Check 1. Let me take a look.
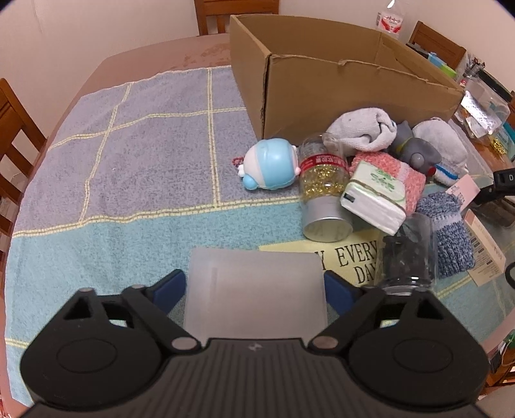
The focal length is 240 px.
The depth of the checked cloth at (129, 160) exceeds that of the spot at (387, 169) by 0.039 m.
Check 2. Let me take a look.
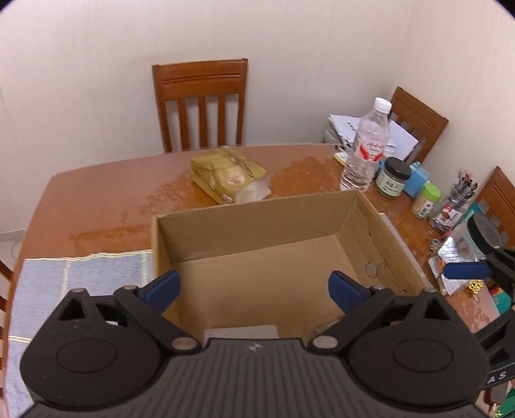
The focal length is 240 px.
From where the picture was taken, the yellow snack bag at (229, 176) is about 0.399 m away.
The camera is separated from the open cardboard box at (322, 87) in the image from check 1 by 0.185 m.
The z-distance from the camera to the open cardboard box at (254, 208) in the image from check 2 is 0.296 m.
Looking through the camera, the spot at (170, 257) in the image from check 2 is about 0.321 m away.
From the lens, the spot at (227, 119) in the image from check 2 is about 1.003 m away.
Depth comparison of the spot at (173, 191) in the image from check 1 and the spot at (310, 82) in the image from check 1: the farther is the spot at (173, 191) in the image from check 1.
